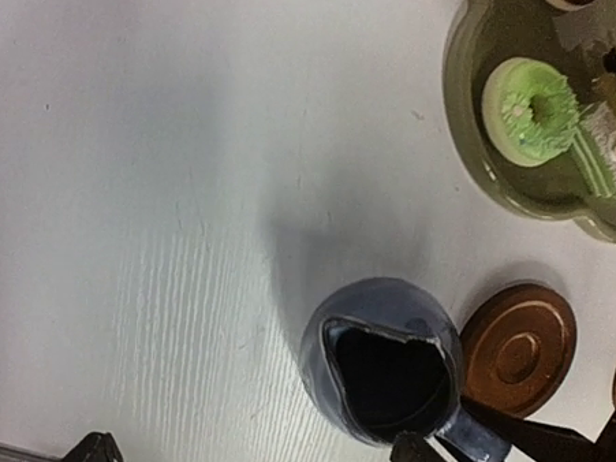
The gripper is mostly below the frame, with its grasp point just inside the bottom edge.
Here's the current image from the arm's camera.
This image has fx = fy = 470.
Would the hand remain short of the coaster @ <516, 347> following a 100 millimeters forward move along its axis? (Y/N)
Y
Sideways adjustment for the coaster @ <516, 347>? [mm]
My estimate is 187 millimeters to the right.
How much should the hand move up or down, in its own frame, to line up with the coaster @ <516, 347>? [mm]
You'd move 120 millimeters down.
